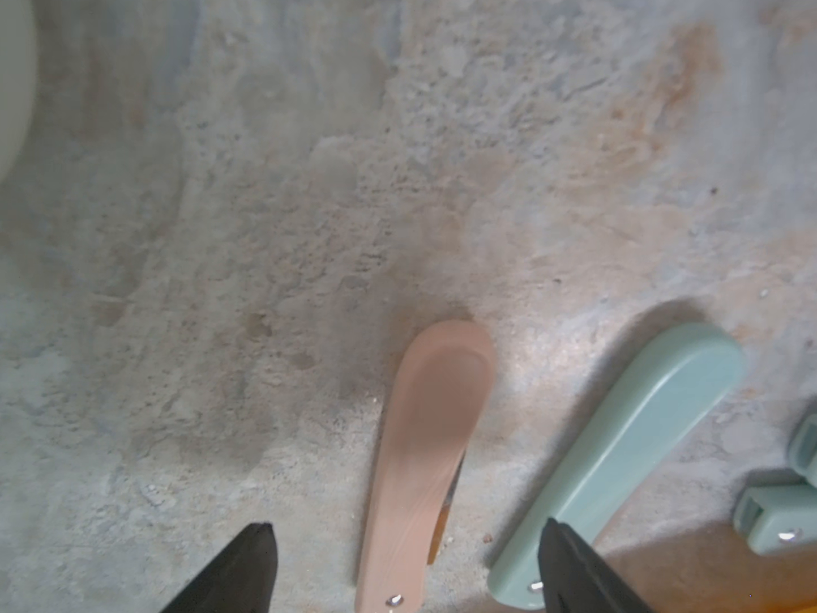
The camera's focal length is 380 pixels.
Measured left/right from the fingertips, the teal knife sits 5.6 cm right.
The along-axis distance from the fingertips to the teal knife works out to 1.3 cm.
